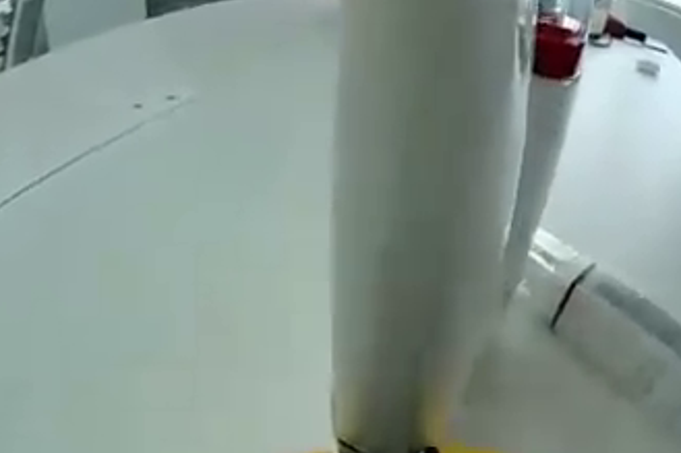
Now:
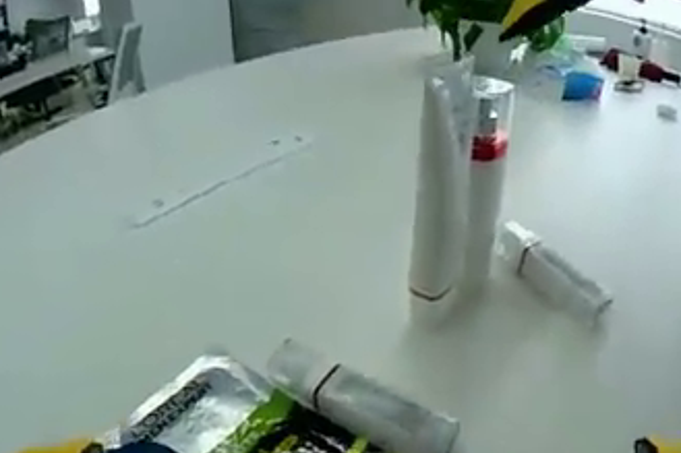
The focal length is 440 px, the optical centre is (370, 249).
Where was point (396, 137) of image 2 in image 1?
[310, 88]
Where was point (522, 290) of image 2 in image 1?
[562, 362]
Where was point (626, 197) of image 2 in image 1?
[653, 170]
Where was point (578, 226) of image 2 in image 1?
[611, 219]
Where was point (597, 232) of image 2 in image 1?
[640, 229]
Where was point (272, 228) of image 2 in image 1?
[89, 250]
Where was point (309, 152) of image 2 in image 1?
[179, 115]
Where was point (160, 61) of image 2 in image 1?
[70, 37]
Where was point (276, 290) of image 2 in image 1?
[70, 392]
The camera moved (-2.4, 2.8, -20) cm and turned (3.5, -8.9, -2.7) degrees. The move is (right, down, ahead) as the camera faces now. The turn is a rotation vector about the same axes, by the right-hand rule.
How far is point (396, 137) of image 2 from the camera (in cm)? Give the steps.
In image 1: (310, 88)
Lens distortion: too large to triangulate
Depth by eye ≈ 61.8 cm
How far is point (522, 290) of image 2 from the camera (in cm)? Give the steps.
In image 1: (562, 362)
Lens distortion: too large to triangulate
Depth by eye ≈ 35.1 cm
